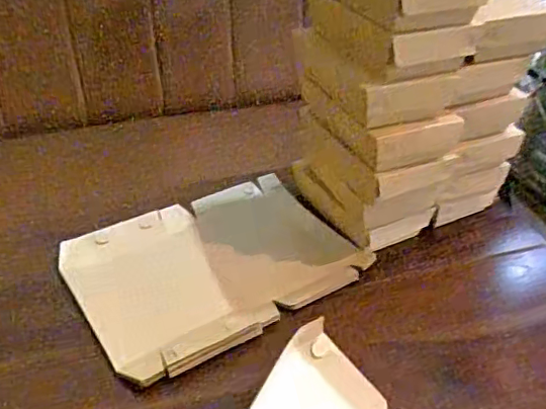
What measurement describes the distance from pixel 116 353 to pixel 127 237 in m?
0.18

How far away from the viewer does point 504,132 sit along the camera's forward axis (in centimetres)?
71.1

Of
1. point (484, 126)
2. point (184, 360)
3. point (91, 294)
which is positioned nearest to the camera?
point (184, 360)

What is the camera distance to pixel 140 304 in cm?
65.2

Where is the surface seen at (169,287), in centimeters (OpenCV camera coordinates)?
(-12.1, 9.7, 67.4)

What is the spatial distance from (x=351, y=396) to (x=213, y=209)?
0.36 meters

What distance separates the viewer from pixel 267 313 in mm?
629

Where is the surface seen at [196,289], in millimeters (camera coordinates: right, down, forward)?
(-89, 98, 671)

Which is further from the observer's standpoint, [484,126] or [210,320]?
[484,126]

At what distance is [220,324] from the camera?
620mm

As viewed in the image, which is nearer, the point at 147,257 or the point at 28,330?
the point at 28,330

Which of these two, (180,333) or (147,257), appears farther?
(147,257)

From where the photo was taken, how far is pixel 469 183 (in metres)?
0.79

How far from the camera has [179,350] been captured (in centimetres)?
58.1

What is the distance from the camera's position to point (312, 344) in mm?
532

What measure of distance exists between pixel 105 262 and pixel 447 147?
0.42 metres

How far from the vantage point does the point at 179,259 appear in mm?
708

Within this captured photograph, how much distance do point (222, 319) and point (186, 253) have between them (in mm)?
121

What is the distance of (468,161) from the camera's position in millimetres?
766

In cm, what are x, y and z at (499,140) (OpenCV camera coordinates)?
(28.4, -8.0, 72.0)

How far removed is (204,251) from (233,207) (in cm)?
10.1

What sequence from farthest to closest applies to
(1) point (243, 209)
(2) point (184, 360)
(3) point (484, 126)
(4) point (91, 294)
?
(1) point (243, 209) > (3) point (484, 126) > (4) point (91, 294) > (2) point (184, 360)

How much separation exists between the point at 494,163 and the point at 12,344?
2.017 ft
